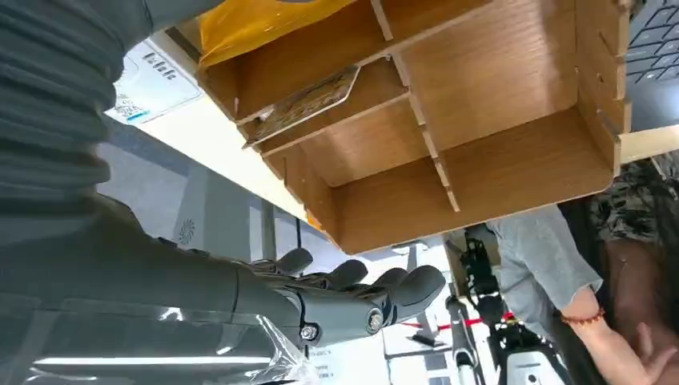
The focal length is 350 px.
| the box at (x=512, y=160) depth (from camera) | 24.3 centimetres. |
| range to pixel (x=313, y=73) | 18.6 centimetres. |
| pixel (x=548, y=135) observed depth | 23.9 centimetres. |
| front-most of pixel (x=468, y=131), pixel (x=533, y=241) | Pixel (x=468, y=131). |
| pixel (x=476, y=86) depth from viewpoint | 22.8 centimetres. |
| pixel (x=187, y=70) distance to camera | 22.7 centimetres. |
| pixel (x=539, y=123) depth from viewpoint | 24.5 centimetres. |
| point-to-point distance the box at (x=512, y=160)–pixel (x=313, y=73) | 15.3 centimetres. |
